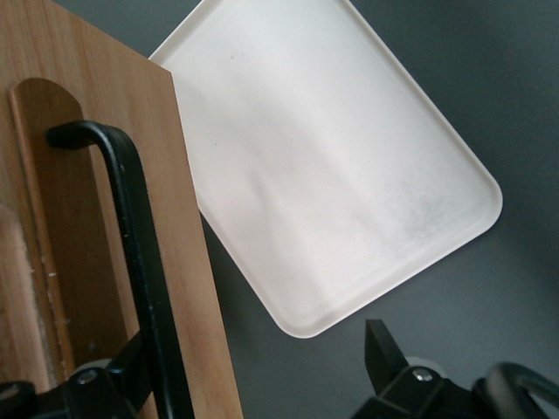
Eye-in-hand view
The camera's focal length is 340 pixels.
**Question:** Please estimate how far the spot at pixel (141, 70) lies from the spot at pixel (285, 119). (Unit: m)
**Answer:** 0.185 meters

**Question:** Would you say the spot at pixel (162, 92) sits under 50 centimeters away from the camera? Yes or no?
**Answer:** yes

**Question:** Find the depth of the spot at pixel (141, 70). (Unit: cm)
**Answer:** 21.4 centimeters

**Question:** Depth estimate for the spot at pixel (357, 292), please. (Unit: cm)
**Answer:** 36.5 centimeters

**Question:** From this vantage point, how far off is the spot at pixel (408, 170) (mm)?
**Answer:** 342 millimeters

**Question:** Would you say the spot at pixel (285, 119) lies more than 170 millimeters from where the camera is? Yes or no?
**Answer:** yes

